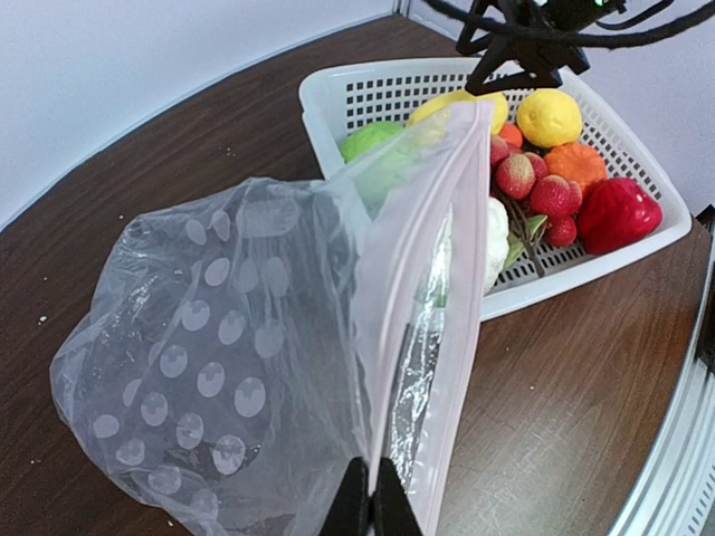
Question: Estimate depth: the surface at [663, 295].
[1] 360mm [2] 597mm
Answer: [1] 360mm

Question: Report the depth difference of the surface at [639, 269] with respect to the surface at [472, 207].
[1] 533mm [2] 272mm [3] 1044mm
Answer: [2] 272mm

Question: Based on this photo, what's the distance between the surface at [639, 269] and the surface at [472, 207]?
[1] 139mm [2] 405mm [3] 237mm [4] 81mm
Answer: [2] 405mm

Question: Find the real distance, not the image one, between the surface at [521, 370] and the surface at [48, 321].
[1] 63mm [2] 122mm [3] 456mm [4] 236mm
Answer: [3] 456mm

Question: distance from camera to the surface at [48, 321]?
[1] 66mm [2] 136mm [3] 32mm [4] 281mm
Answer: [4] 281mm

Question: Camera distance of the surface at [186, 450]?
[1] 223mm [2] 130mm [3] 384mm
Answer: [1] 223mm

Question: What is the depth value of the surface at [521, 370]?
[1] 81mm [2] 306mm [3] 597mm [4] 157mm
Answer: [2] 306mm

